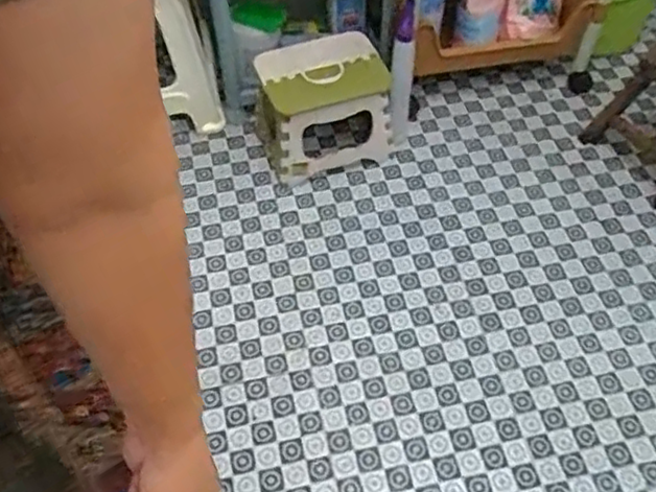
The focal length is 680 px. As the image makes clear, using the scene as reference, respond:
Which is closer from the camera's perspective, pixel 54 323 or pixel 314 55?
pixel 54 323

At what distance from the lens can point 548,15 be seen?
1.36 meters

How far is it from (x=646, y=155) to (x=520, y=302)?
47.1 centimetres

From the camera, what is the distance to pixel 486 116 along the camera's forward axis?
1477mm

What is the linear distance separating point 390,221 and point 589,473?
56.9 cm

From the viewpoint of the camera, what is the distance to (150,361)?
394 millimetres

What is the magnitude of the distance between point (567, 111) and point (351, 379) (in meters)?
0.80

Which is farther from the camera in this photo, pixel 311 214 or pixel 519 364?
pixel 311 214

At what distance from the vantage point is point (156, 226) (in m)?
0.34

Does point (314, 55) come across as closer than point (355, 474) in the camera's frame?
No

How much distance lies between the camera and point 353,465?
3.399ft

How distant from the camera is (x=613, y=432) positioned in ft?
3.50

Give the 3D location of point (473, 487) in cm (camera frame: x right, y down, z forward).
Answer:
(22.0, 36.4, 102.0)

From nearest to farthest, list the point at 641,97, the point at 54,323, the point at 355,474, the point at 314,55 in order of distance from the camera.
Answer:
the point at 54,323 → the point at 355,474 → the point at 314,55 → the point at 641,97

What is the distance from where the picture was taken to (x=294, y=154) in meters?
1.33

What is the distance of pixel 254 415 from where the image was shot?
1.08 meters

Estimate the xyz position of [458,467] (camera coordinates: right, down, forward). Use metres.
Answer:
(0.200, 0.340, 1.037)

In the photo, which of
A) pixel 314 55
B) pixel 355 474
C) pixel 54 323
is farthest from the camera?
pixel 314 55

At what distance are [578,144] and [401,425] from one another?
748 mm

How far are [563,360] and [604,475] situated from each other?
0.646ft

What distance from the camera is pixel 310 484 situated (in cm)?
102.3

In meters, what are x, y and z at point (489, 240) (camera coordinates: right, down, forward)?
(0.306, -0.010, 1.284)

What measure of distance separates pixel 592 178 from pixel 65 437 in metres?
1.15
